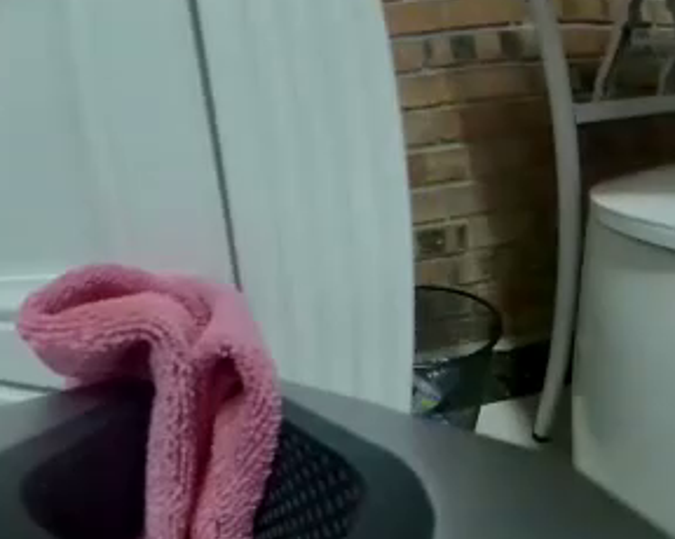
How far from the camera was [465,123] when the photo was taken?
57.4cm

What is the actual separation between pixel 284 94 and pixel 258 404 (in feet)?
0.261

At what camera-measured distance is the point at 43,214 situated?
0.092 meters

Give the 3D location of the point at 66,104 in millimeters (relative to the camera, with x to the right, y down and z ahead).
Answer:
(-83, -52, 81)

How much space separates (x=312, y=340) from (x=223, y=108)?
0.073 meters

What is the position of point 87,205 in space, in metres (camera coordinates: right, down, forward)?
(-0.079, -0.019, 0.092)

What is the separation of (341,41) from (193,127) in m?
0.047

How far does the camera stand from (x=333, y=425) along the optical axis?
3.45 inches

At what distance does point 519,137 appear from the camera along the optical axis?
59.4 cm

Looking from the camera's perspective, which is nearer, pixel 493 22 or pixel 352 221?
pixel 352 221

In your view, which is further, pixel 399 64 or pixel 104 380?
pixel 399 64

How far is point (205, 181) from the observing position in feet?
0.302

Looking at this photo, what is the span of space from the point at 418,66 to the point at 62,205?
58.1 centimetres

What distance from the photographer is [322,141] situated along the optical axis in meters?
0.092

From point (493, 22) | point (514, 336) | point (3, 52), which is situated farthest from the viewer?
point (514, 336)

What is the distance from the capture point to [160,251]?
9.8cm

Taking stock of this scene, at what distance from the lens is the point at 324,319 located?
0.109 metres

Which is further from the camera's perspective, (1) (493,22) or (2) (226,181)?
(1) (493,22)

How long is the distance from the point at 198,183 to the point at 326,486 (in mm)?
84

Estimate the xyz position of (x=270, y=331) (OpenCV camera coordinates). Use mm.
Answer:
(-19, 19, 108)

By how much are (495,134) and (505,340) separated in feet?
1.238

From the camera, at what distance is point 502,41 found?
1.768 ft

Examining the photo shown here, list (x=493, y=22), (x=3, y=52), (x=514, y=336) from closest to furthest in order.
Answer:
(x=3, y=52), (x=493, y=22), (x=514, y=336)
